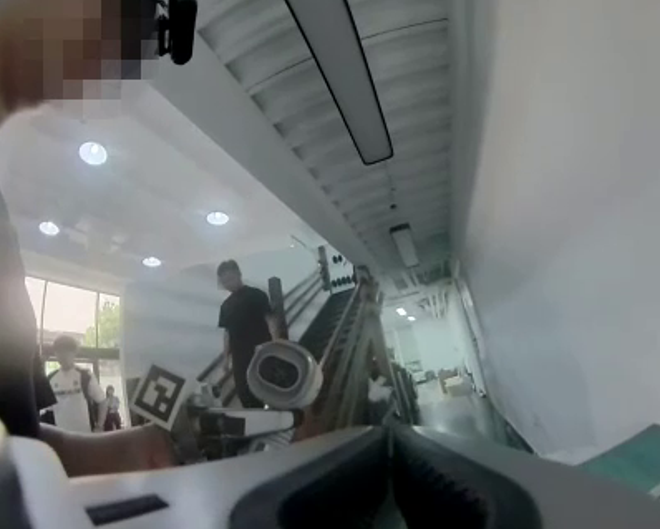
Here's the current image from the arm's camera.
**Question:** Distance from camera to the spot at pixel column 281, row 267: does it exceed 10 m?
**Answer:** no

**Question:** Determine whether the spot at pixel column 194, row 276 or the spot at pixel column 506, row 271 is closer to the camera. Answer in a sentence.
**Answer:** Looking at the spot at pixel column 194, row 276 and the spot at pixel column 506, row 271, the camera sits closer to the spot at pixel column 506, row 271.

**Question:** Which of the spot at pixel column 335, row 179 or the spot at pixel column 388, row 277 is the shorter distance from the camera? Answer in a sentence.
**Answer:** Comparing the spot at pixel column 335, row 179 with the spot at pixel column 388, row 277, the nearer to the camera is the spot at pixel column 335, row 179.

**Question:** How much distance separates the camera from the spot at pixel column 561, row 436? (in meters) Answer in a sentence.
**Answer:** Seen from the camera, the spot at pixel column 561, row 436 lies at a depth of 0.76 m.

